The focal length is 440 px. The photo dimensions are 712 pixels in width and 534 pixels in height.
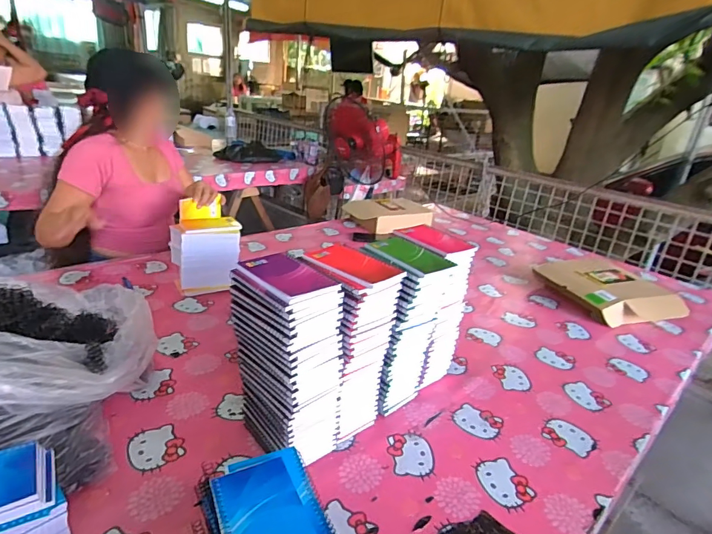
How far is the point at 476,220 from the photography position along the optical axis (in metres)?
1.983

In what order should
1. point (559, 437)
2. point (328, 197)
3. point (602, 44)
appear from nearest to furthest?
point (559, 437) → point (602, 44) → point (328, 197)

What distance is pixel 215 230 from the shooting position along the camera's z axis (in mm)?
1074

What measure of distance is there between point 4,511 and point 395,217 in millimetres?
1402

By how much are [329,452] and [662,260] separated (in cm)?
170.9

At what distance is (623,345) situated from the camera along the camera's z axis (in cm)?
114.2

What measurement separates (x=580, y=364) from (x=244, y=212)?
7.375ft

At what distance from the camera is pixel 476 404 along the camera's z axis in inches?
32.28

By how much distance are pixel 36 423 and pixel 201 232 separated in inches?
23.07

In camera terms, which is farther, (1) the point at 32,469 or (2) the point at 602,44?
(2) the point at 602,44

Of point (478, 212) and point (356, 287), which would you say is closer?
point (356, 287)

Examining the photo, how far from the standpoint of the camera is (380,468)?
663 millimetres

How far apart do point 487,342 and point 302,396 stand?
2.024 ft

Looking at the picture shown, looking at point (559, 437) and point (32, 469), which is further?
point (559, 437)

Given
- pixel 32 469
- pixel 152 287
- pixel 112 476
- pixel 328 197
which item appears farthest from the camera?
pixel 328 197

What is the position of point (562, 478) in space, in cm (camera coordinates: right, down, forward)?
(33.0, 33.7, 69.4)

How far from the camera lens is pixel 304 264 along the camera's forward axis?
0.617 meters

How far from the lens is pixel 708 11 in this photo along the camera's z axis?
1631 millimetres

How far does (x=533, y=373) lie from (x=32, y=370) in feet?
2.911

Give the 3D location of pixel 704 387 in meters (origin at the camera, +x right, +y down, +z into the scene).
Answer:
(1.425, 0.494, 1.780)

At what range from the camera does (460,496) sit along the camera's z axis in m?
0.632

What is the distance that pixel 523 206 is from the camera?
2.020 metres

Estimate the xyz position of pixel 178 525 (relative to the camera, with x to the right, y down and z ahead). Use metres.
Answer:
(-0.224, 0.326, 0.549)
